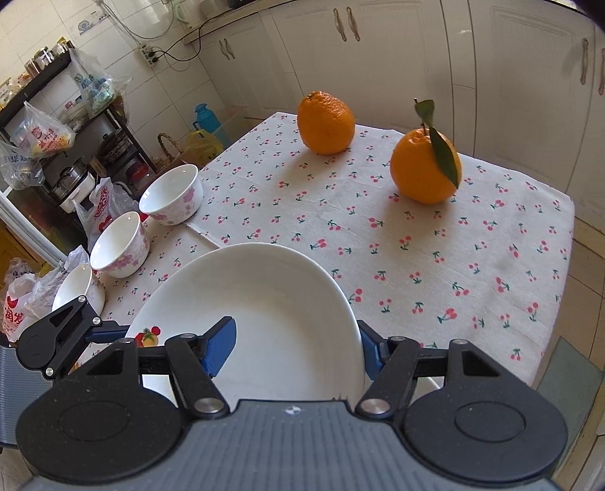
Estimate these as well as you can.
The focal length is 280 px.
- I'd like the distance from the camera to the oranges seen at 326,123. [millimeters]
= 340
- I'd like the distance from the camera to the tablecloth seen at 416,257. [millimeters]
= 256
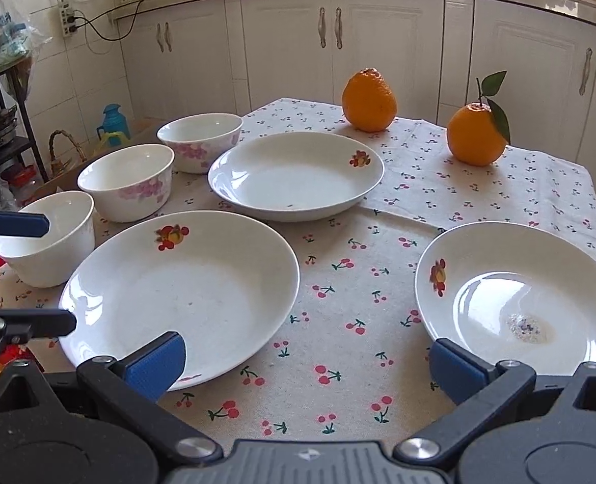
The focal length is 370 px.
- I'd like the distance from the camera to the cherry-print tablecloth seen at 351,323. [millimeters]
= 264
- I'd like the distance from the camera to pixel 166,453. [millimeters]
= 53
